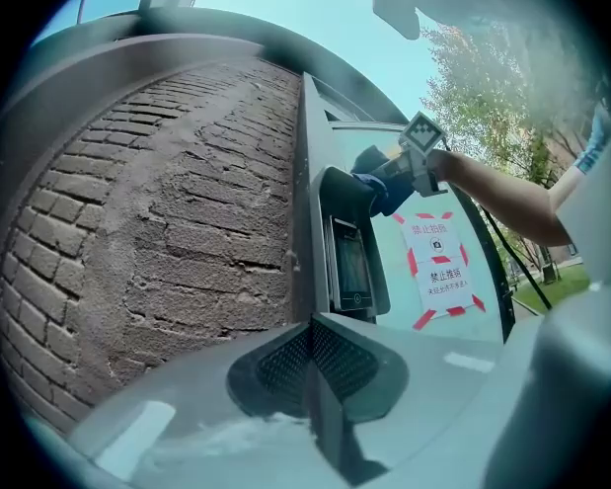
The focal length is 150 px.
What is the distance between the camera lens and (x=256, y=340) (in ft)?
0.250

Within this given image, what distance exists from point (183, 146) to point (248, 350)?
51.3 cm

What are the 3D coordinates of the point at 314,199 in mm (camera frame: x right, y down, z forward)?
(15, -78, 249)

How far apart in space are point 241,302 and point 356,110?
3.127m

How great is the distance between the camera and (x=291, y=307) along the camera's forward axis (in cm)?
27.8

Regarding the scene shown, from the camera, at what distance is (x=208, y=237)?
0.899 ft

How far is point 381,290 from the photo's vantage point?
0.245 metres

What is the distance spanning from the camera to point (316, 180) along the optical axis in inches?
10.10

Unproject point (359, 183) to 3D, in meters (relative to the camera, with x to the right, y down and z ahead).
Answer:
(0.104, -0.118, 0.263)

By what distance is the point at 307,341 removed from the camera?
0.098 meters

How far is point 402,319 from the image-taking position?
412mm

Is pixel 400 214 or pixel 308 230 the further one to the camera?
pixel 400 214

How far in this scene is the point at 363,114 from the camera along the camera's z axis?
78.73 inches

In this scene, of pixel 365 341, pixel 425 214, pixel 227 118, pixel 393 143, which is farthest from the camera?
pixel 393 143

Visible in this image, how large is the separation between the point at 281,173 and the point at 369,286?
0.418m

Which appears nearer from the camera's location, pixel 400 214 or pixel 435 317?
pixel 435 317

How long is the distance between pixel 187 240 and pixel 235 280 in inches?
4.90

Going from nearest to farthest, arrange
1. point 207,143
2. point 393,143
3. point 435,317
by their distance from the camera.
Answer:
point 207,143 < point 435,317 < point 393,143

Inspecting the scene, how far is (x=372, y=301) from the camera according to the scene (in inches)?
8.80

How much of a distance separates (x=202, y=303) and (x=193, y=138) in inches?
18.09

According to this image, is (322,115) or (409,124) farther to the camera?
(322,115)

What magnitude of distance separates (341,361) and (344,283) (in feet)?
0.472

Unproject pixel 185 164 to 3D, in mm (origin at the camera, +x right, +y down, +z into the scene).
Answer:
(-309, -202, 294)
